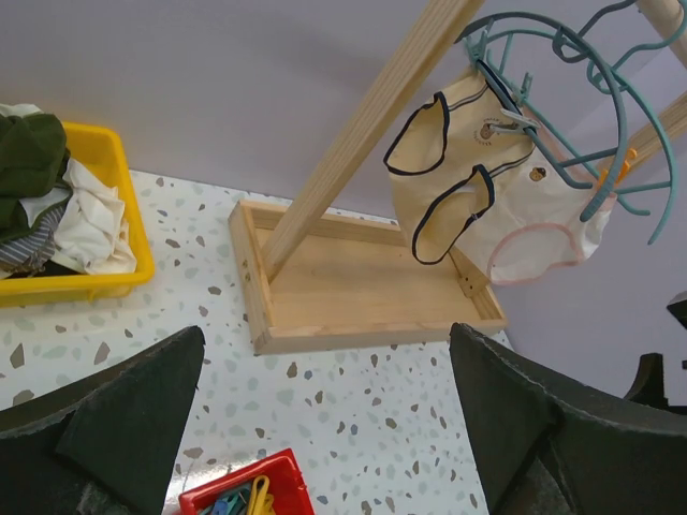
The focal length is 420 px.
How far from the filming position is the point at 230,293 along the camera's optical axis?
1.987ft

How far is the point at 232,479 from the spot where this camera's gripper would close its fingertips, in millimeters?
321

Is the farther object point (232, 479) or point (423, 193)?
point (423, 193)

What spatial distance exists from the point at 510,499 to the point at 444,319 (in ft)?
2.53

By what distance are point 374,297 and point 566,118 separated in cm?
54.8

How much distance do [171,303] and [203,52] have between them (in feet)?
1.07

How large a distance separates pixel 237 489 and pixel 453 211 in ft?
1.44

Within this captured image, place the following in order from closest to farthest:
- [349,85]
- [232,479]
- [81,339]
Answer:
1. [232,479]
2. [81,339]
3. [349,85]

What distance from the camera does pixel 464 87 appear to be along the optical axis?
560mm

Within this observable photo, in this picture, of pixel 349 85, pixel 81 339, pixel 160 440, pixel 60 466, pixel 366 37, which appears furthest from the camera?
pixel 349 85

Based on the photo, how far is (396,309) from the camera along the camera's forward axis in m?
0.78

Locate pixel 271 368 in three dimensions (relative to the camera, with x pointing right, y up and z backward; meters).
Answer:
(-0.109, -0.147, -0.572)

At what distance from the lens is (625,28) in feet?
2.37

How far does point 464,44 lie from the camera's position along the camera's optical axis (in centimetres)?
62.4

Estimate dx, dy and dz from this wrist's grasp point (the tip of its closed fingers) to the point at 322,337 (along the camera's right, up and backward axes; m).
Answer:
(-0.031, -0.085, -0.451)

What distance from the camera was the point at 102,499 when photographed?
8.6 cm

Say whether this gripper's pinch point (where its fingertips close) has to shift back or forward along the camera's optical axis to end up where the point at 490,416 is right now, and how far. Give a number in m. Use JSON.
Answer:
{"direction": "back", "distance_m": 0.040}

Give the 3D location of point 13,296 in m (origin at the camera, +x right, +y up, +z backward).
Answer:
(-0.343, -0.036, -0.421)

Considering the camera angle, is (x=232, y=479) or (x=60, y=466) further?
(x=232, y=479)

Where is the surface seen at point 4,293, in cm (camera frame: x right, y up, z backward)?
(-33.1, -3.1, -39.6)

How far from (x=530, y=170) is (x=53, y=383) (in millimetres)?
630

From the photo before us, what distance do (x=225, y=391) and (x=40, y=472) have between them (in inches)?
18.86

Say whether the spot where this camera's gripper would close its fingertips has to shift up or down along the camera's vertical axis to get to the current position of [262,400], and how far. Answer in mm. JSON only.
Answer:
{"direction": "down", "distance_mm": 156}

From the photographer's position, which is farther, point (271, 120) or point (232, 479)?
point (271, 120)

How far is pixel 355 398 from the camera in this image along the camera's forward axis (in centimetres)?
62.4

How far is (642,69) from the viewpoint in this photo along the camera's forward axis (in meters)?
0.80

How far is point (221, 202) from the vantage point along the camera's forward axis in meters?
0.70
